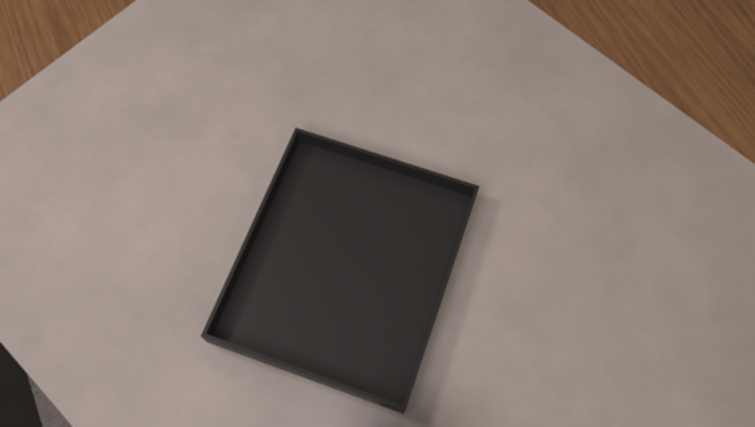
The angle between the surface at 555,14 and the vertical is 89°.
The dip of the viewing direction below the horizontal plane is 68°.
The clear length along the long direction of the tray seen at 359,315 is 6.0 in.
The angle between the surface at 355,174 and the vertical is 90°.
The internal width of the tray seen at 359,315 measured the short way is 5.1 in.
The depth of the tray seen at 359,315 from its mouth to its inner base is 0.6 in.
